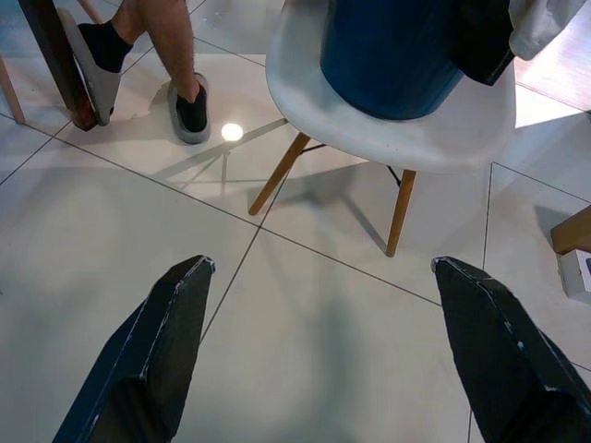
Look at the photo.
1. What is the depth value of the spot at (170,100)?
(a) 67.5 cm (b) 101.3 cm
b
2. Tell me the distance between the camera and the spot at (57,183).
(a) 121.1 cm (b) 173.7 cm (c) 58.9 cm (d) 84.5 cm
d
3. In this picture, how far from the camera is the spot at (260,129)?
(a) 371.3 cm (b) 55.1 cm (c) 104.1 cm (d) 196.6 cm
c
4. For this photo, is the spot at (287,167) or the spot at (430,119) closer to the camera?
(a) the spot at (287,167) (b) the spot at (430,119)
b
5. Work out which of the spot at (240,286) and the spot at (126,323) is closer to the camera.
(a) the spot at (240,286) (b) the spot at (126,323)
b
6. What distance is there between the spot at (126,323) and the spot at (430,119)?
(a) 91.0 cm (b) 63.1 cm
b
